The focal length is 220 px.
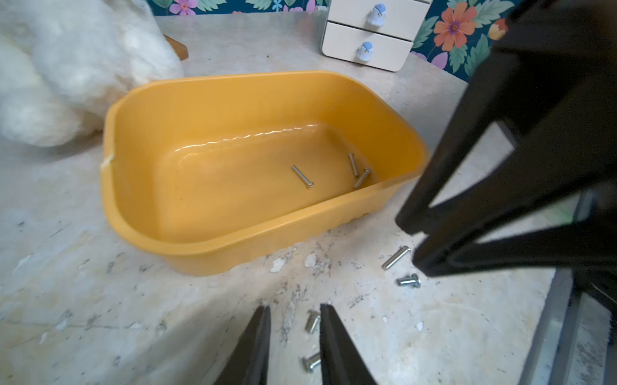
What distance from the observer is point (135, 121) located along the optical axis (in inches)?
6.79

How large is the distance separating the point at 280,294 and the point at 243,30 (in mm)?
517

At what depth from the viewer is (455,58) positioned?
1.751 ft

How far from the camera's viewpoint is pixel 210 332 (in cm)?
14.3

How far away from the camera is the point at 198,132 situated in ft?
0.736

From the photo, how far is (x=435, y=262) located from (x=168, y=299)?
16.6 centimetres

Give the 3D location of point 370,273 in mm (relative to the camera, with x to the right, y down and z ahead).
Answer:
(62, 65, 186)

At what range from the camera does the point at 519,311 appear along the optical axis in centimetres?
18.8

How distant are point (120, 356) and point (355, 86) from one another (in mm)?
291

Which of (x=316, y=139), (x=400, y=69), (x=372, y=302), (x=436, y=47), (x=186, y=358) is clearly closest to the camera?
(x=186, y=358)

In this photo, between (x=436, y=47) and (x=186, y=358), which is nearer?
(x=186, y=358)

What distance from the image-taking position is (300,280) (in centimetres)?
17.3

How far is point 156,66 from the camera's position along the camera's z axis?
7.22 inches

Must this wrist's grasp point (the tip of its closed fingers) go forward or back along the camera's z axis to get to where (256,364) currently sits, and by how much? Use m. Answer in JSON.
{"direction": "back", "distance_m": 0.023}

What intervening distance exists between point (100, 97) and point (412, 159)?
24.6cm

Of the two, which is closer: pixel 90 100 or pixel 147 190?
pixel 90 100

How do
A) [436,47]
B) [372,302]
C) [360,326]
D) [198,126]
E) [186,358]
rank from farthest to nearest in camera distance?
[436,47], [198,126], [372,302], [186,358], [360,326]

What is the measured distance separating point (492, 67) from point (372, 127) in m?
0.159

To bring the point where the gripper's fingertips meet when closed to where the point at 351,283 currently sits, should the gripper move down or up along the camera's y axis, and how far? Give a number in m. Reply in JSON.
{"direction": "down", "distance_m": 0.020}

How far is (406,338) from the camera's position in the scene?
0.525 ft

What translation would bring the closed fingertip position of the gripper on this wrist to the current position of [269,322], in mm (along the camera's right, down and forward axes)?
(-15, 11, 13)

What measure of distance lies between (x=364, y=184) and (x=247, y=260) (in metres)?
0.147

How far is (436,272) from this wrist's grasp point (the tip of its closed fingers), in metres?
0.062

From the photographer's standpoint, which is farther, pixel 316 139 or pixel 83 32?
pixel 316 139

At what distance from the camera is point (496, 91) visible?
7.7 cm

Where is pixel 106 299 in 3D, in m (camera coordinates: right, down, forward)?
(-0.130, 0.067, 0.145)

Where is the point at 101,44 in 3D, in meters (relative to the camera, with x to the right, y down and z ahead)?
(-0.133, -0.094, 0.144)
